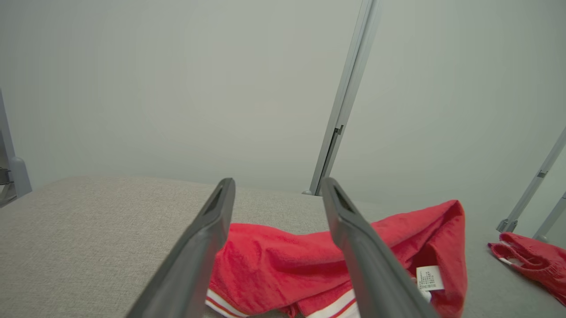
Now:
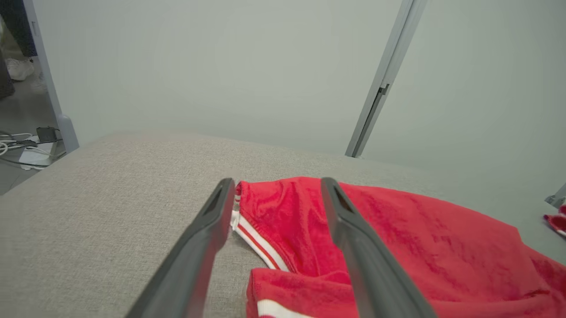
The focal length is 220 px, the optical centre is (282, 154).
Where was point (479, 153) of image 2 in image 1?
[433, 183]
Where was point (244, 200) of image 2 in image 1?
hidden
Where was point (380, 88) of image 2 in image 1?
[335, 128]
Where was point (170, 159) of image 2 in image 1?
[115, 208]
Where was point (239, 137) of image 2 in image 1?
[203, 177]
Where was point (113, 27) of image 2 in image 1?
[75, 73]
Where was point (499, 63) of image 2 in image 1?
[439, 104]
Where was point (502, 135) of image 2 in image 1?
[452, 166]
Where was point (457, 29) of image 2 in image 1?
[399, 76]
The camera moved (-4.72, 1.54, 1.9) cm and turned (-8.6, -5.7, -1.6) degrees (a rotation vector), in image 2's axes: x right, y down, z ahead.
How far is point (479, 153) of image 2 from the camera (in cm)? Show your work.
Match in image 1: (433, 183)
Lens distortion: too large to triangulate
Estimated depth ~ 81.9 cm
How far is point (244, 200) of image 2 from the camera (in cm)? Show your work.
Match in image 1: hidden, so can't triangulate
Estimated depth ~ 22.5 cm
